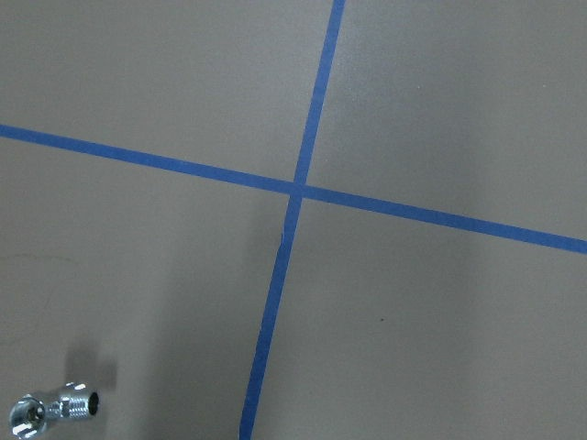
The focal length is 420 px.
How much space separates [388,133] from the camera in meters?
0.338

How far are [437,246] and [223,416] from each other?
20.2 centimetres

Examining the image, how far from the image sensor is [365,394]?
304mm

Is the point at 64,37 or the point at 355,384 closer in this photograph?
the point at 355,384

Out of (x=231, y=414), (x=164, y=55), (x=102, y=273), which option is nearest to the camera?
(x=231, y=414)

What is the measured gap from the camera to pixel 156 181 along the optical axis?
0.337 m

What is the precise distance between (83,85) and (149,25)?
0.248 feet

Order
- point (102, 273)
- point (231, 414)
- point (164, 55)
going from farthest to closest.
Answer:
point (164, 55) → point (102, 273) → point (231, 414)

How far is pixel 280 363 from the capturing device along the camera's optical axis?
31.0 cm

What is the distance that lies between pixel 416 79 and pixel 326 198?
124mm

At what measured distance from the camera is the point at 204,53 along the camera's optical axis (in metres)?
0.355

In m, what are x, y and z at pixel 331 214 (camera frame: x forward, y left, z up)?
(0.328, -0.029, 0.003)

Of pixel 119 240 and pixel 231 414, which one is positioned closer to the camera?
pixel 231 414

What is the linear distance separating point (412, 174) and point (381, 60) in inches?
3.95

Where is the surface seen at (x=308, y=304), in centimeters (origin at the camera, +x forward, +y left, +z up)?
(31.7, -1.1, -6.5)

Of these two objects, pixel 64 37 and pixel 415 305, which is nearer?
pixel 415 305

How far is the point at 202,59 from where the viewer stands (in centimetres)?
35.5

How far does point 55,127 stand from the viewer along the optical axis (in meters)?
0.348

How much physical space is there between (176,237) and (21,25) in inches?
9.34

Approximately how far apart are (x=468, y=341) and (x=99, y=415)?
27.4cm

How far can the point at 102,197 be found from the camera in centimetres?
33.6

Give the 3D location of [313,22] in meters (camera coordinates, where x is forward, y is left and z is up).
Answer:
(0.357, -0.016, 0.165)

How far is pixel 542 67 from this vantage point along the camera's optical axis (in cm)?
34.4
